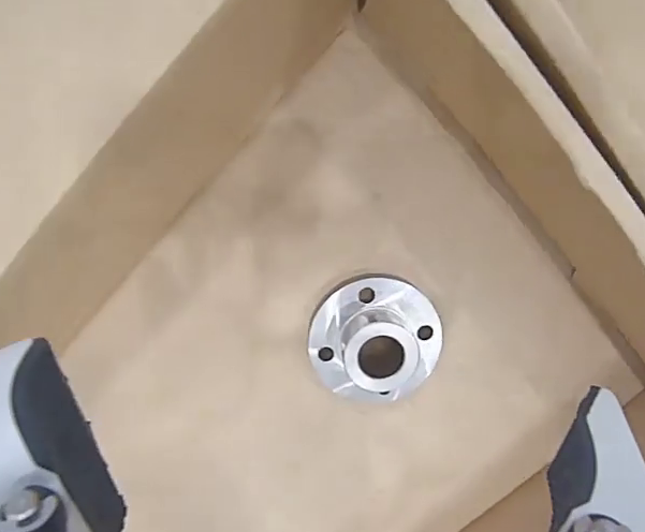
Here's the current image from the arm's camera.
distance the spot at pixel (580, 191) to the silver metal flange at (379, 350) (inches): 3.6
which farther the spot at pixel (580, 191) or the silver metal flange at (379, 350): silver metal flange at (379, 350)
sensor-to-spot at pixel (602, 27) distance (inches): 7.8
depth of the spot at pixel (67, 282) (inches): 6.9
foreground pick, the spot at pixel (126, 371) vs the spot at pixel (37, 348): spot at pixel (37, 348)
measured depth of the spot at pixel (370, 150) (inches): 8.0
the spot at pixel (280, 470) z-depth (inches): 9.1
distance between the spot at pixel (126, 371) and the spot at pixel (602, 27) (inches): 9.0
